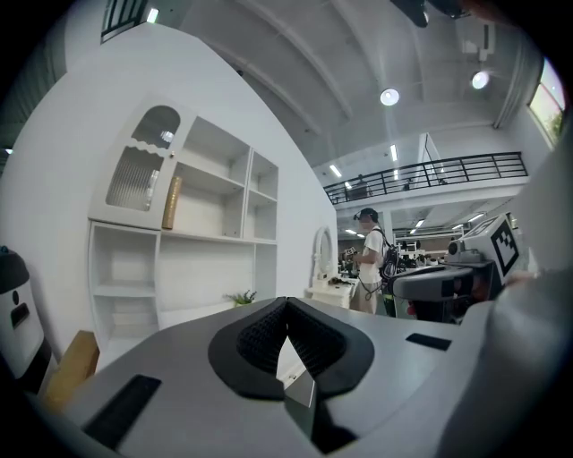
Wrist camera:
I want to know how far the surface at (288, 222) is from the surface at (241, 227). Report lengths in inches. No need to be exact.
29 inches
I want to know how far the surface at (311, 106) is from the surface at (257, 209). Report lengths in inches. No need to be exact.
143 inches
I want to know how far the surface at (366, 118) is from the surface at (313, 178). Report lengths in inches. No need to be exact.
114 inches
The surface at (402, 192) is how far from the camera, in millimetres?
It's about 3156 millimetres away.
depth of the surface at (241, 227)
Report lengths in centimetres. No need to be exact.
74 centimetres.
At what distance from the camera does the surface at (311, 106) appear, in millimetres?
Looks like 2789 millimetres.
